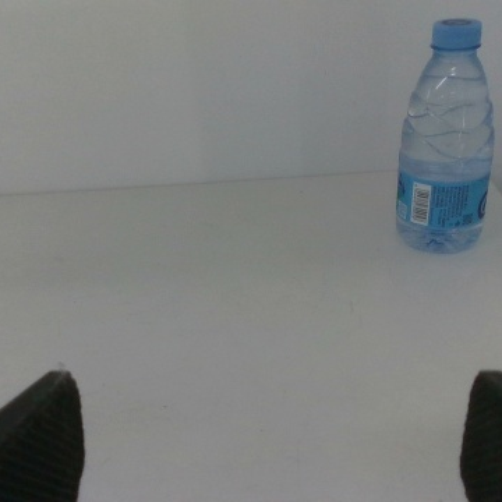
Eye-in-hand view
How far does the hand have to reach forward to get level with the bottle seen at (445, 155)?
33.7 centimetres.
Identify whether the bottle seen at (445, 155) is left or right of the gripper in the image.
Right.
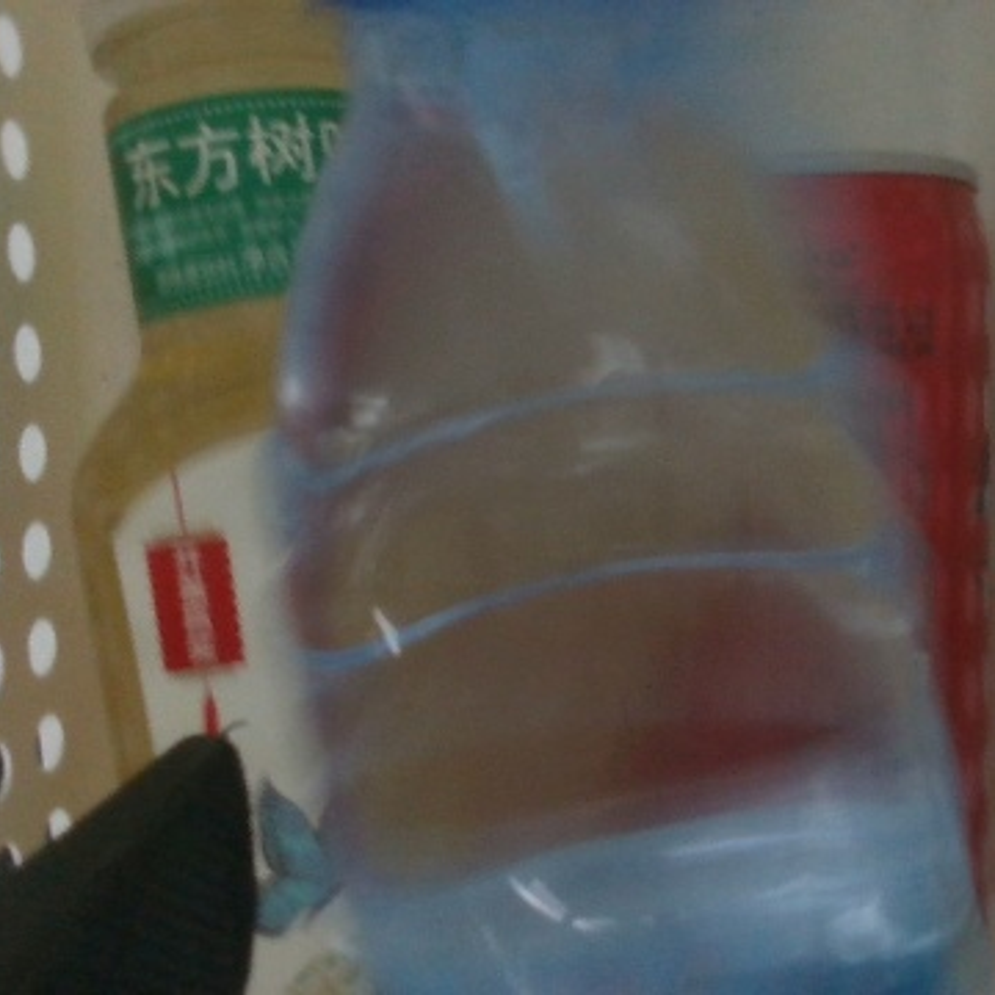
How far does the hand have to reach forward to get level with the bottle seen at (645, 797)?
4.0 centimetres.
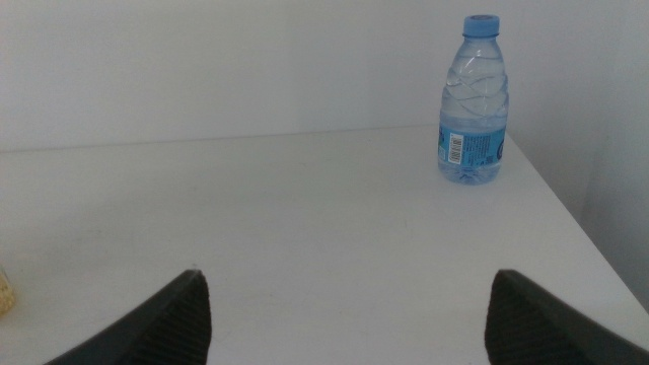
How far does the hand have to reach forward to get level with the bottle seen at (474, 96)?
33.7 centimetres.
